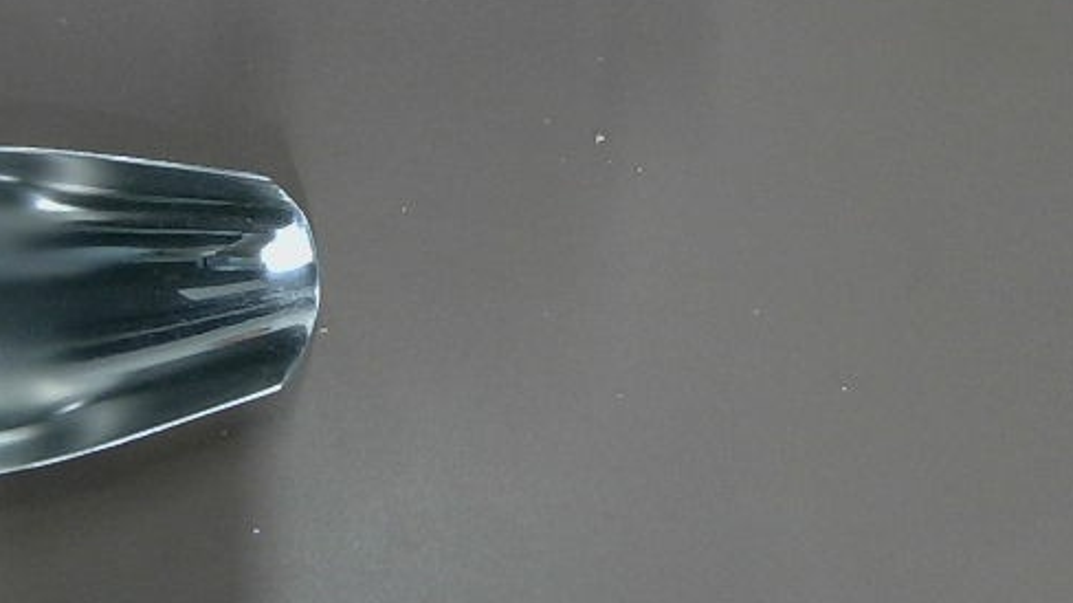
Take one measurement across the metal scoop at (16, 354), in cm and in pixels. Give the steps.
Real size: about 9.7 cm
Endpoints: (16, 148), (16, 469)
Size in pixels = 469 - 148 = 321 px
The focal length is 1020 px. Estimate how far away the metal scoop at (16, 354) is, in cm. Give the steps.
Depth = focal length * real size / size in pixels = 1020 * 9.7 / 321 = 30.8 cm
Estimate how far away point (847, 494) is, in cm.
35.0
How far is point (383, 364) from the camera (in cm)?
34.5
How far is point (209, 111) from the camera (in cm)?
34.3
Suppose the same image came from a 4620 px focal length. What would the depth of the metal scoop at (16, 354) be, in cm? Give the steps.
Depth = focal length * real size / size in pixels = 4620 * 9.7 / 321 = 139.6 cm
